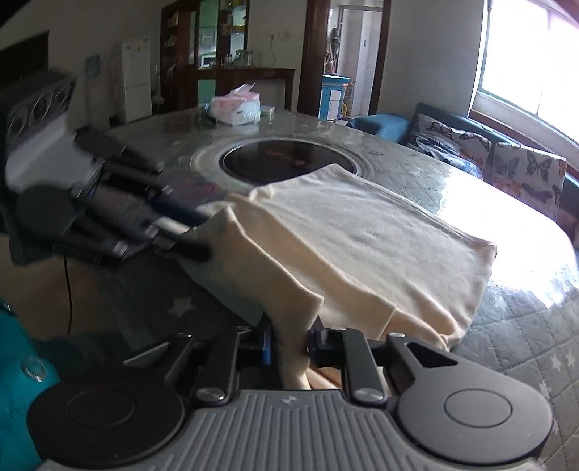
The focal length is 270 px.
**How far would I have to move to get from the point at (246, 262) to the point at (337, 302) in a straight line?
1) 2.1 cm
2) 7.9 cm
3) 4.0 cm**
2

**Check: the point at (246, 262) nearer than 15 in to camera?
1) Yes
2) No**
1

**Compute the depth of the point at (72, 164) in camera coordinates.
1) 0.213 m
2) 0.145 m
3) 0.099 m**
2

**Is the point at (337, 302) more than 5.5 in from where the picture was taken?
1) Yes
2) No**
1

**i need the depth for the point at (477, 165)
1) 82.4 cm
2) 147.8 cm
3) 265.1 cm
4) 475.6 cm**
2

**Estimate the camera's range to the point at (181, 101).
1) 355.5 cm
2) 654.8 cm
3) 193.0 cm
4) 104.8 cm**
1

